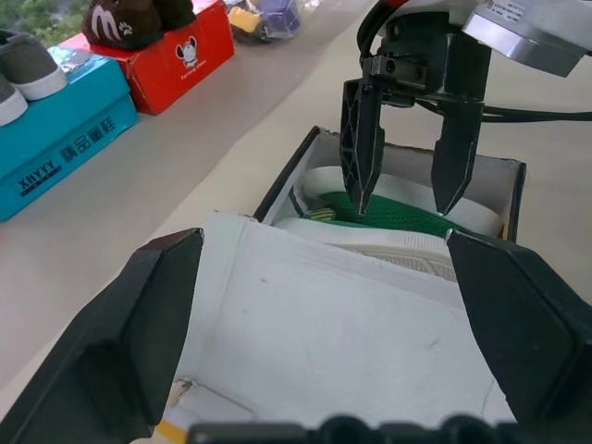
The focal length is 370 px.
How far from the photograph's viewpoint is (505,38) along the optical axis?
0.450ft

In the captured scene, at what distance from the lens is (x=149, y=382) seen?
67mm

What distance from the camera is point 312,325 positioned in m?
0.231

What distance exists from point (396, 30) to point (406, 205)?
0.122 metres

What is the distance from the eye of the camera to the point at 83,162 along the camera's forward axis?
432 millimetres

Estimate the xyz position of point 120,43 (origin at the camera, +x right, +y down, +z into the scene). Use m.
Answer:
(-0.209, -0.215, 0.436)

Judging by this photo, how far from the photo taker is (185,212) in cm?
36.0

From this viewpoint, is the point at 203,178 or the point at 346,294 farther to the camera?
the point at 203,178

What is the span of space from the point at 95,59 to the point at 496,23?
1.426 ft

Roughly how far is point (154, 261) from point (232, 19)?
59.7cm

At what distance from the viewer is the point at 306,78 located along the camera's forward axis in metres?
0.501

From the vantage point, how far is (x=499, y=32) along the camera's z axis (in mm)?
138

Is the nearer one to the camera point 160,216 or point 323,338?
point 323,338

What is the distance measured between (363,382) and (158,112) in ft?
1.391

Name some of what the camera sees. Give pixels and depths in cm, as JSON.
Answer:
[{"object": "shoes", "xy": [398, 217], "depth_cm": 27.5}]

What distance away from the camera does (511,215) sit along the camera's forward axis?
230 millimetres

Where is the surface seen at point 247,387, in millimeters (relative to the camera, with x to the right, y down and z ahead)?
(-31, 107, 238)
